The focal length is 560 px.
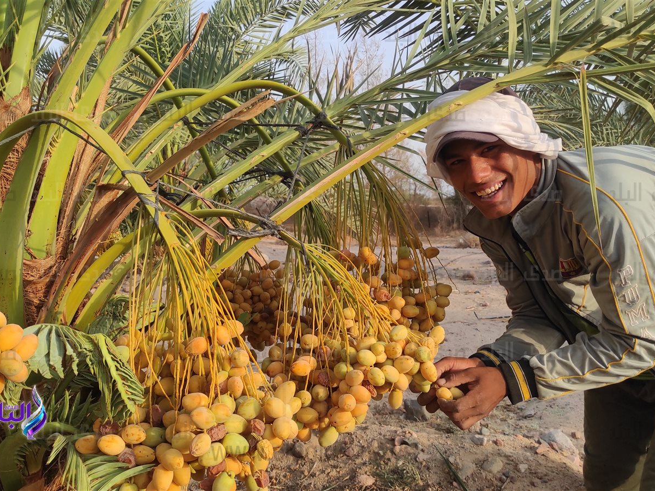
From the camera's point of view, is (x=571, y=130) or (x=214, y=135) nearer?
(x=214, y=135)

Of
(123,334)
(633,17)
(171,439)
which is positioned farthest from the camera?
(123,334)

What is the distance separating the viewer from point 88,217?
1434mm

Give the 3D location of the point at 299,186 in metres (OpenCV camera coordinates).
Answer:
(-0.11, -0.22, 2.16)

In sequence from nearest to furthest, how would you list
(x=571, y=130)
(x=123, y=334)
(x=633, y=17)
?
(x=633, y=17), (x=123, y=334), (x=571, y=130)

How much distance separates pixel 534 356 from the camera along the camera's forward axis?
1520 mm

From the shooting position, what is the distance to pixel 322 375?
1.17m

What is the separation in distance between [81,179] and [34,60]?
0.37 m

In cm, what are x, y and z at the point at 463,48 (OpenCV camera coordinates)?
(39, -57, 164)

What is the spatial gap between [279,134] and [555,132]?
51.1 inches

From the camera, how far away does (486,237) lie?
6.36 feet

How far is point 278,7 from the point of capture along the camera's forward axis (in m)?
3.83

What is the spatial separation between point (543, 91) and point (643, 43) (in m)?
0.83

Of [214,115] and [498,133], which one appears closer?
[498,133]

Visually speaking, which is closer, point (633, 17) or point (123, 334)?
point (633, 17)

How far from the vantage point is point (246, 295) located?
5.20ft

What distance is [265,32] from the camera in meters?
3.72

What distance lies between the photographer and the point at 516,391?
4.85ft

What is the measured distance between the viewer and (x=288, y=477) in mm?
2573

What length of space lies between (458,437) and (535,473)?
1.43ft

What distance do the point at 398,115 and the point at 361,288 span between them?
89cm

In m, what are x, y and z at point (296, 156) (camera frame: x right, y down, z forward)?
(-0.13, -0.36, 2.31)

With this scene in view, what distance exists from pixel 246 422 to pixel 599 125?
11.3 ft
